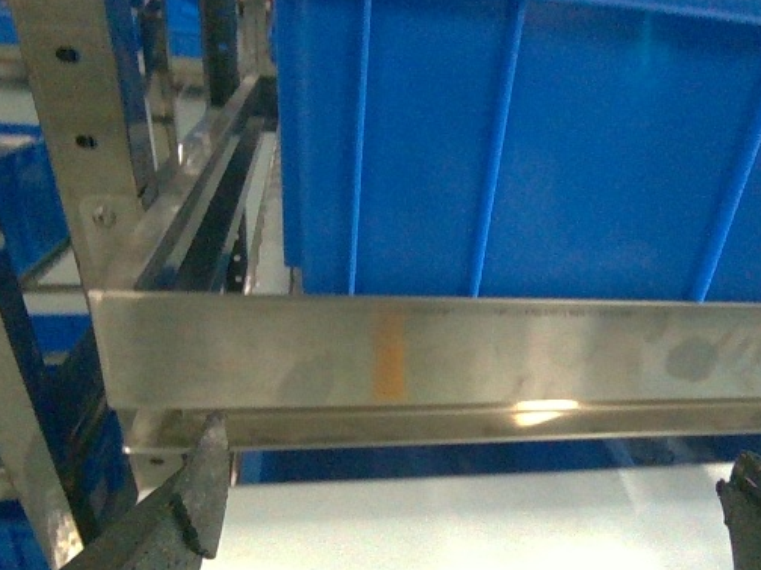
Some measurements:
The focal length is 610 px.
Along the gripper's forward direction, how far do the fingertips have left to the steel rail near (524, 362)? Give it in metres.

0.215 metres from the fingertips.

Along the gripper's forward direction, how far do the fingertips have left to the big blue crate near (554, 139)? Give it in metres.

0.225 metres from the fingertips.

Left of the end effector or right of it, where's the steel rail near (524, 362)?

Right.

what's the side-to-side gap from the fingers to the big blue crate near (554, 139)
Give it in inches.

About 2.3 inches right.

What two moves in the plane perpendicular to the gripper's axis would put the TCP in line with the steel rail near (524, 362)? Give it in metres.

Move the gripper 0.054 metres right and 0.112 metres down.

